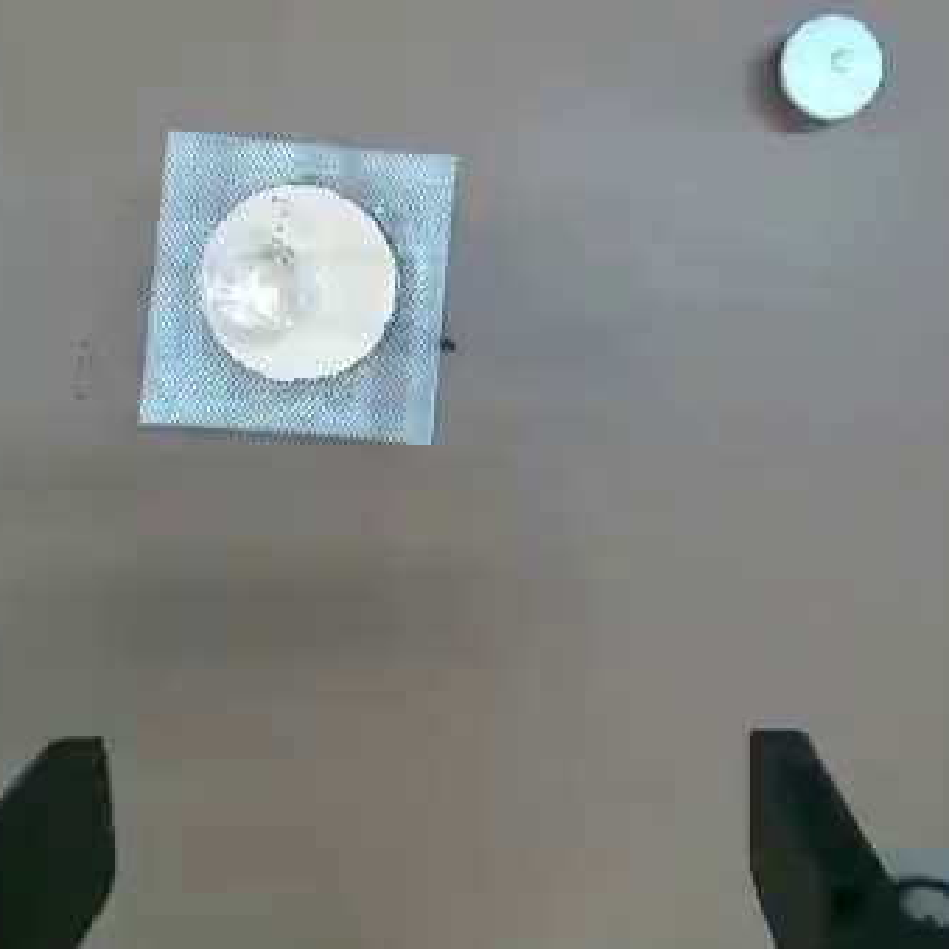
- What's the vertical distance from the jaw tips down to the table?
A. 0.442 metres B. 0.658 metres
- A.
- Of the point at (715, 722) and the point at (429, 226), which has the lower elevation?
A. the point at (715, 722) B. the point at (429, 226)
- A.
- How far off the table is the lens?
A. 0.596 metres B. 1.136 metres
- A.
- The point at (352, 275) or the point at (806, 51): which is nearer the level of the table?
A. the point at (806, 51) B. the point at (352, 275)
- A.
